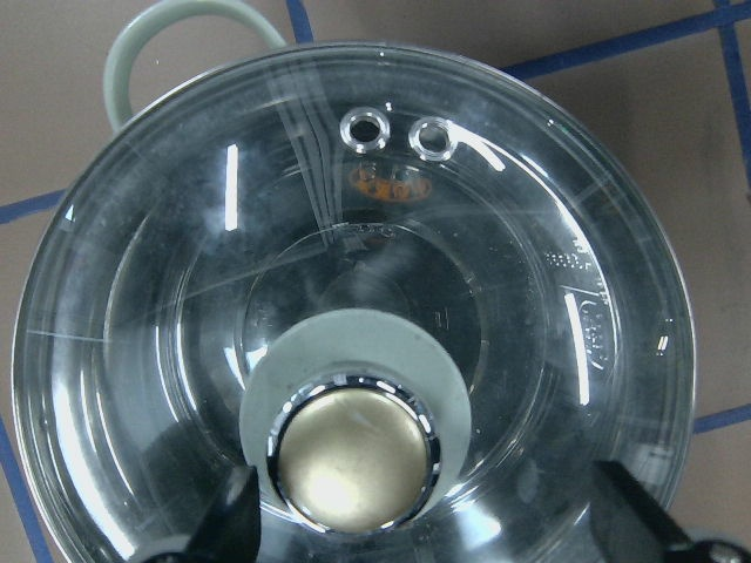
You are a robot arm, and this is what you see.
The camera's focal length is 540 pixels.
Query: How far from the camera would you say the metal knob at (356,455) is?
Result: Around 13.8 centimetres.
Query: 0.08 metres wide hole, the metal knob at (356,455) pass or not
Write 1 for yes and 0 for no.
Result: 1
